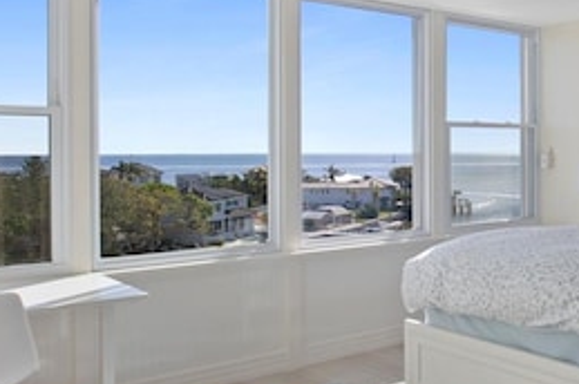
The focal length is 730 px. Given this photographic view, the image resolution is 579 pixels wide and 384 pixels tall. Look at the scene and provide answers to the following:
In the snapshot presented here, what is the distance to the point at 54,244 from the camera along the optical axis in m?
4.11

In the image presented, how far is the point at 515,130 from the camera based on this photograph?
5847 millimetres

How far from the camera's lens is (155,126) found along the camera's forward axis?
4.37 metres

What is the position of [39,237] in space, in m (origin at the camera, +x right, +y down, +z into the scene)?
(-1.22, 0.23, 4.10)

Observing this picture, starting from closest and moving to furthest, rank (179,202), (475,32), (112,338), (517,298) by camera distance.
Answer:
(517,298), (112,338), (179,202), (475,32)

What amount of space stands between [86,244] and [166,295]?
514 mm

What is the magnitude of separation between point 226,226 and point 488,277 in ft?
6.10

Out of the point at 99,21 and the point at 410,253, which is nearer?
the point at 99,21

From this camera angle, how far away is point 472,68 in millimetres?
5604

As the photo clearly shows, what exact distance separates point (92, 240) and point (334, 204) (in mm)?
1567

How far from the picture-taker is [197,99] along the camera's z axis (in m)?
4.49

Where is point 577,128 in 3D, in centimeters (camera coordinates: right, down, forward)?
(231, -51, 554)

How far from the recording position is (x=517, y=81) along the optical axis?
19.3 feet

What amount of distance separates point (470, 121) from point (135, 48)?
2572mm

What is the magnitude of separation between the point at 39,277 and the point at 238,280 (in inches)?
41.8

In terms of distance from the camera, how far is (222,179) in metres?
4.58

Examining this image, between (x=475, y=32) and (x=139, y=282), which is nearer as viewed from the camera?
(x=139, y=282)

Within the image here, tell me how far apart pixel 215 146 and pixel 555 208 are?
2933 millimetres

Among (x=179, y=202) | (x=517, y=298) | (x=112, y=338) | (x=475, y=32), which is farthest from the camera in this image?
(x=475, y=32)

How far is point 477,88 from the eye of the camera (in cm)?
563

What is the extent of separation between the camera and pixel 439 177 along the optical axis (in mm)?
5360

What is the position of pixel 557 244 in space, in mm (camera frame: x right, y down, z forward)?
(1343, 267, 3490)
